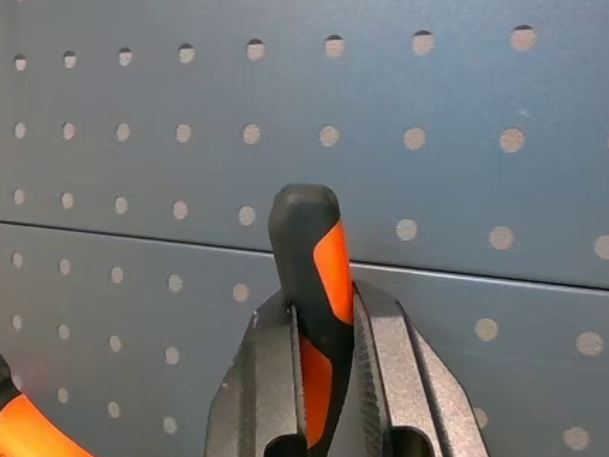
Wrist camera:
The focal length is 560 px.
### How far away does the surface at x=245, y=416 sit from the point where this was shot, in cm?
8.6 cm

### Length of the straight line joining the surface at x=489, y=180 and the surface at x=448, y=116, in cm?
2.1 cm

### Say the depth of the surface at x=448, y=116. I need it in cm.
15.9 cm

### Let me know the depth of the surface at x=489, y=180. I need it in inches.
6.0 in

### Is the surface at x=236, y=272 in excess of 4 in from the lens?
Yes

